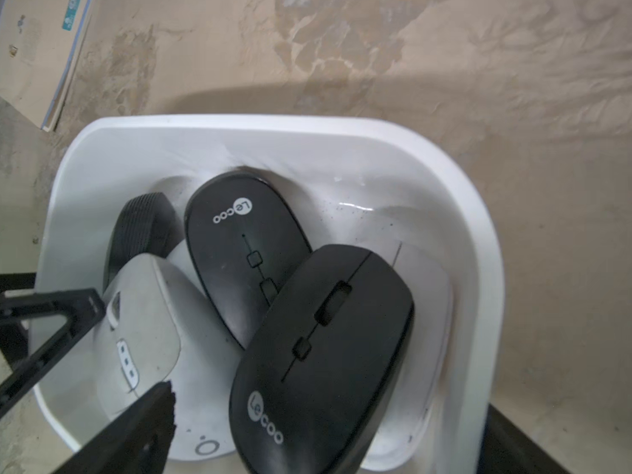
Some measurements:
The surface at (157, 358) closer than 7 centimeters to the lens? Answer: No.
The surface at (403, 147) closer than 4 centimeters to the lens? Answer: No.
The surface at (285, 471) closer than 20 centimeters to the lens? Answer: Yes.
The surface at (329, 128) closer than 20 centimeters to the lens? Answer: Yes.
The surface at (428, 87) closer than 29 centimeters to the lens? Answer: Yes.
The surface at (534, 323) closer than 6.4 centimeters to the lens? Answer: No.
